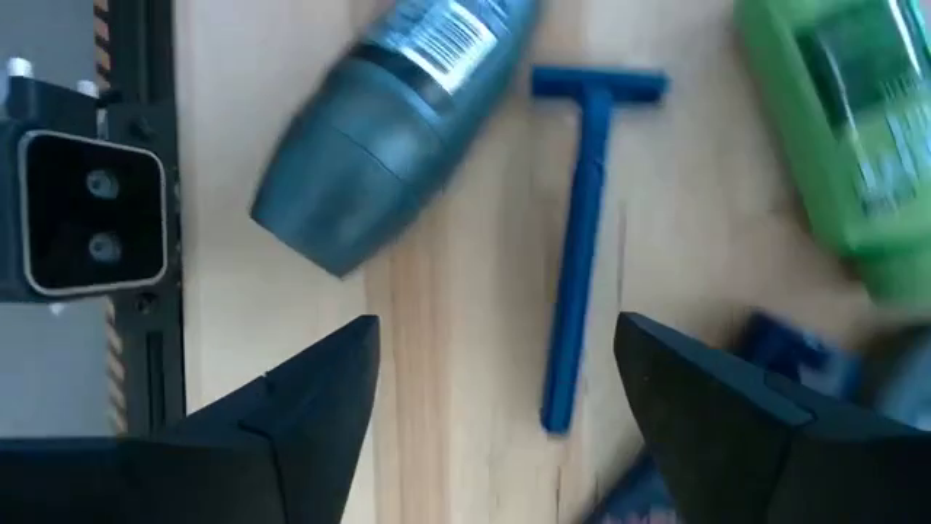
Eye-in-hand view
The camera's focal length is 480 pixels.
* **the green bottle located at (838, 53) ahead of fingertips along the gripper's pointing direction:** 3.4cm
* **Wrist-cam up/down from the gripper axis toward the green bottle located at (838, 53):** Up
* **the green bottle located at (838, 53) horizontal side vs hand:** Right
